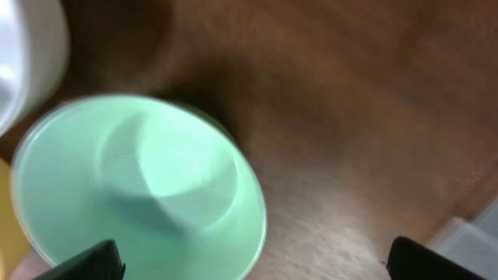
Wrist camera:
is the mint-green bowl at pixel (134,175) left of the gripper? Reply YES or NO.

YES

Which way across the photo must the white bowl at pixel (23,26) be dragged so that it reaches the mint-green bowl at pixel (134,175)? Answer right or left.

right

Determine if the yellow bowl at pixel (3,241) sits right or left of the mint-green bowl at pixel (134,175) in the picture.

left

After a forward step of 2.6cm, would the gripper's fingertips sit beyond the yellow bowl at pixel (3,241)? Reply YES or NO.

NO

If the gripper picked up the mint-green bowl at pixel (134,175), would it bring it closer to the camera or farther from the camera to place it at the white bowl at pixel (23,26)?

closer

To head to the yellow bowl at pixel (3,241), should the white bowl at pixel (23,26) move down or up in the image?

down

